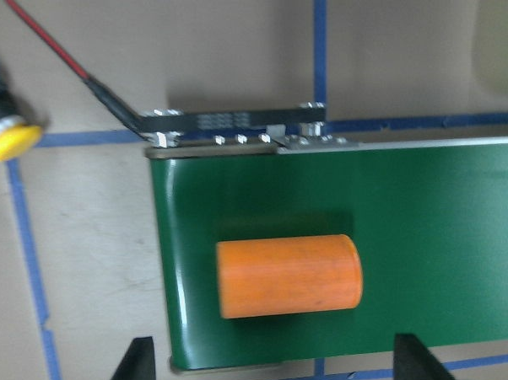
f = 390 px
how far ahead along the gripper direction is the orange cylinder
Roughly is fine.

7 cm.

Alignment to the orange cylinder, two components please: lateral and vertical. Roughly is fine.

3 cm right, 1 cm up.

